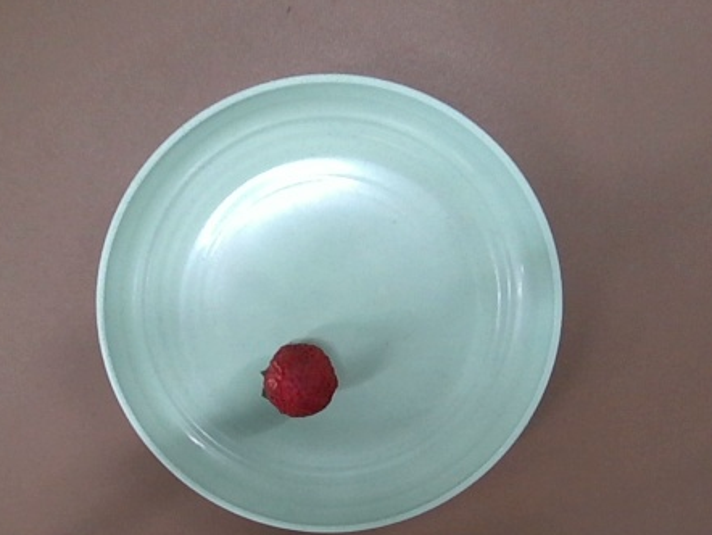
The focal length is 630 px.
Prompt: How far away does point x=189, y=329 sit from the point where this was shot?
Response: 27.7 cm

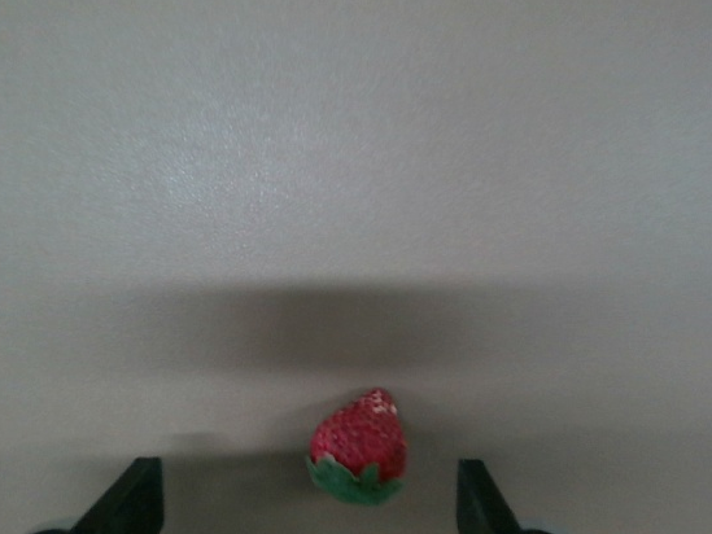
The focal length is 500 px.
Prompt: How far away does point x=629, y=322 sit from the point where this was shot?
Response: 18.5 cm

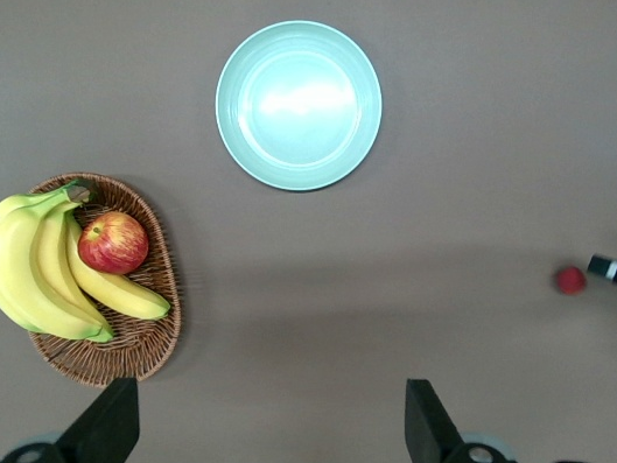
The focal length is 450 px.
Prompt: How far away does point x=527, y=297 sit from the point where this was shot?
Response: 58.0 cm

